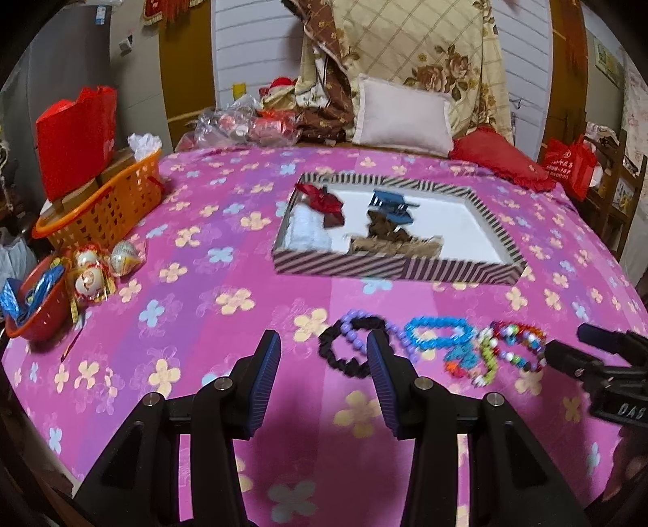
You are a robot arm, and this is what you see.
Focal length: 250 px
<question>How far back from the lens is the point at (230, 203) (cm)? Roughly is fine. Digits only.</question>
<answer>43</answer>
<question>Is the point at (301, 134) more than 200cm from where the picture was taken? Answer yes or no.</question>
<answer>No.</answer>
<question>depth from camera for the point at (386, 99)
Report lengths in cm. Roughly is fine. Digits only.</question>
<answer>81</answer>
<question>How far away from the viewer does the point at (250, 132) sit (cm)? Roughly is fine. Digits only.</question>
<answer>80</answer>
<question>From this vantage point, how far off is the point at (247, 292) (cm)? Roughly is fine. Digits only.</question>
<answer>27</answer>
<question>What distance is the point at (186, 289) from the camera at (cm)? Roughly is fine. Digits only.</question>
<answer>27</answer>
<question>I want to know how far the point at (247, 405) is from the camera. Report lengths in cm. Roughly is fine. Digits only.</question>
<answer>7</answer>
